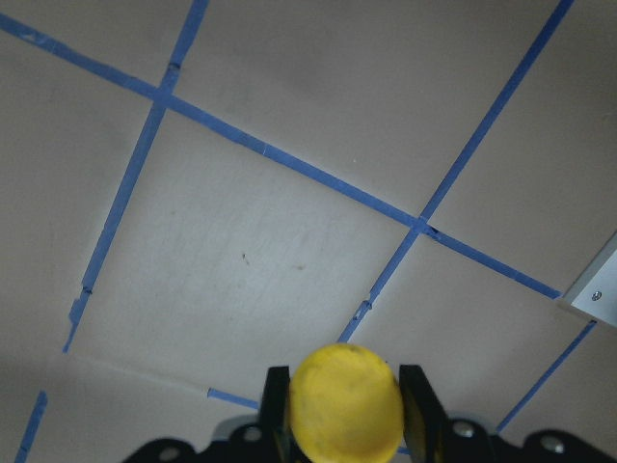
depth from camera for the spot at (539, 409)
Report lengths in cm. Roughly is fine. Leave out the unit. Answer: 54
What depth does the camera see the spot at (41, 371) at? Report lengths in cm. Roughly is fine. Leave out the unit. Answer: 42
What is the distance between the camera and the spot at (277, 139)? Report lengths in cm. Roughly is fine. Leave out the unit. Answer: 36
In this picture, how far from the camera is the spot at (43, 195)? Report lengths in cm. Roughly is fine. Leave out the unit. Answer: 35
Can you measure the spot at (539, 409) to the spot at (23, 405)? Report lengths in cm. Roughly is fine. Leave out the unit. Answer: 57
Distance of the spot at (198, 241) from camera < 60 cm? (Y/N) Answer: Y
